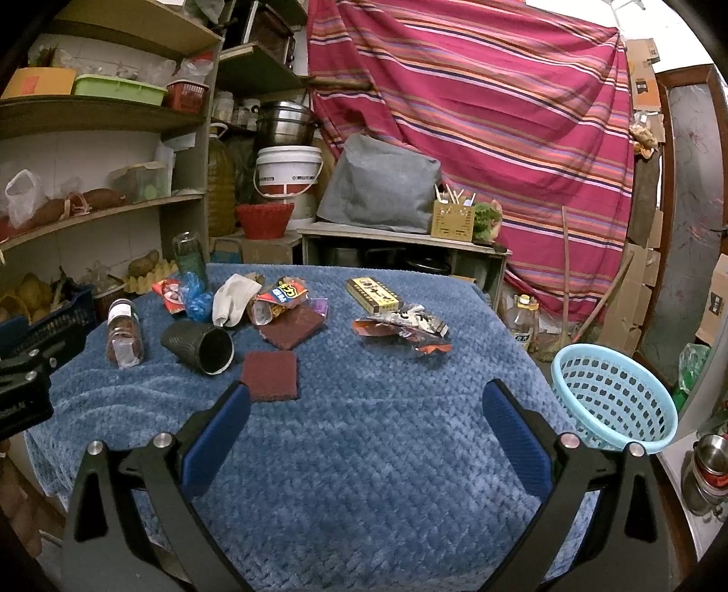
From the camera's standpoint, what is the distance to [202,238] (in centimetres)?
88.6

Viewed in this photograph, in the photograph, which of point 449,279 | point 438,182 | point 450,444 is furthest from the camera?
point 438,182

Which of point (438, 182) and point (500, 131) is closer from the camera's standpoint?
point (438, 182)

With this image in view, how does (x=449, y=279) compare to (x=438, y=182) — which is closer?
(x=449, y=279)

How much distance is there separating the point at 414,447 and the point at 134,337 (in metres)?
0.362

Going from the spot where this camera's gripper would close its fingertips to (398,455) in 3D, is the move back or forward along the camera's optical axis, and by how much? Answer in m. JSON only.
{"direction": "forward", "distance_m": 0.077}

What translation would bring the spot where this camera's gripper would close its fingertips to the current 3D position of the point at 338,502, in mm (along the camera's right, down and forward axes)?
(-20, 108, 30)

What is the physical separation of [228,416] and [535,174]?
151.3 centimetres

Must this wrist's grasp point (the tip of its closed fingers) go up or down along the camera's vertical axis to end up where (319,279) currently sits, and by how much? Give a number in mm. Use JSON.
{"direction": "up", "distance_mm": 78}

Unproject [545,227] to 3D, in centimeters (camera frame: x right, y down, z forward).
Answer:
(95.1, -37.4, 122.3)

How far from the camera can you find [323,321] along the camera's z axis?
401mm

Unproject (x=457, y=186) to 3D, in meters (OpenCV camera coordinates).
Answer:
(0.437, -0.531, 1.205)

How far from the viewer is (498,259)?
0.918 meters

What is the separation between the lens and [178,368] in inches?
11.17

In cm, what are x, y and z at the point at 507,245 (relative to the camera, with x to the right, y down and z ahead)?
(72.5, -27.2, 128.2)

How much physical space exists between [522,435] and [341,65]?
5.133 feet

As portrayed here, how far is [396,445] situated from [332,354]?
0.161 meters

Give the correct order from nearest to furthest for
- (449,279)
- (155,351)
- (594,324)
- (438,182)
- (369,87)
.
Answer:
(155,351)
(449,279)
(438,182)
(369,87)
(594,324)

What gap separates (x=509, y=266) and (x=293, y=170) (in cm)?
113.8

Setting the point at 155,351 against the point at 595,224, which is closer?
the point at 155,351

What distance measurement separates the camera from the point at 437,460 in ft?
0.652

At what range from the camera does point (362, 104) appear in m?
1.089

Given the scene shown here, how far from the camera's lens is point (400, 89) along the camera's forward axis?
1046 millimetres

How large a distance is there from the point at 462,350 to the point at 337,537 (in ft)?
0.953

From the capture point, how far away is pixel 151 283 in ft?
2.352

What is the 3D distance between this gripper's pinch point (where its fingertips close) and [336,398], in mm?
158

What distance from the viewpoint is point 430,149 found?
45.48 inches
